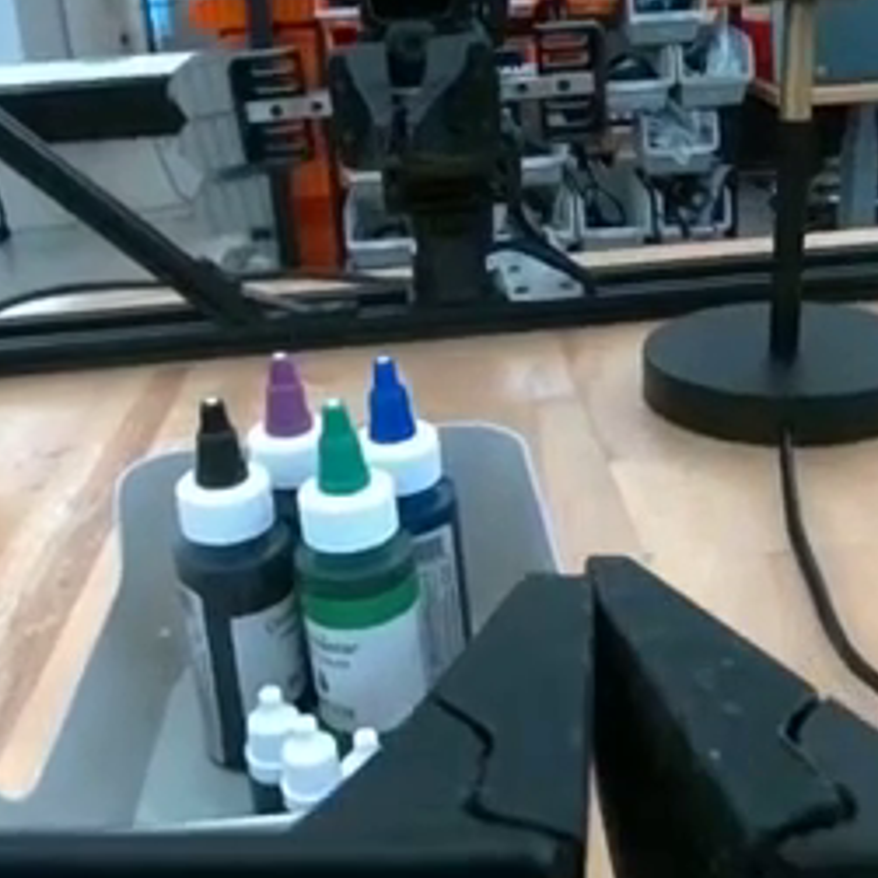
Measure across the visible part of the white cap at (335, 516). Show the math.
True size ~ 2.6 cm
Opposite edges: (303, 522), (396, 506)
Size in pixels = sqrt((396 - 303)**2 + (522 - 506)**2) = 94 px
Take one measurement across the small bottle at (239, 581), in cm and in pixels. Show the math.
True size ~ 3.4 cm
Opposite edges: (178, 589), (293, 575)
Size in pixels = sqrt((293 - 178)**2 + (589 - 575)**2) = 116 px
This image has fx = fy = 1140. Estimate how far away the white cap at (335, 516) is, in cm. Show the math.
Distance = focal length * true size / size in pixels = 1140 * 2.6 / 94 = 31.5 cm
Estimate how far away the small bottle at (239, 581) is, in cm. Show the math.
Distance = focal length * true size / size in pixels = 1140 * 3.4 / 116 = 33.4 cm
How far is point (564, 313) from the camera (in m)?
0.74
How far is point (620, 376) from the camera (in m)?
0.66
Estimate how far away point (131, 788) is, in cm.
34.0
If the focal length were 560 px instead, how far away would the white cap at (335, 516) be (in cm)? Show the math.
Distance = focal length * true size / size in pixels = 560 * 2.6 / 94 = 15.5 cm
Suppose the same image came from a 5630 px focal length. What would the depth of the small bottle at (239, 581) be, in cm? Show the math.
Distance = focal length * true size / size in pixels = 5630 * 3.4 / 116 = 165.0 cm
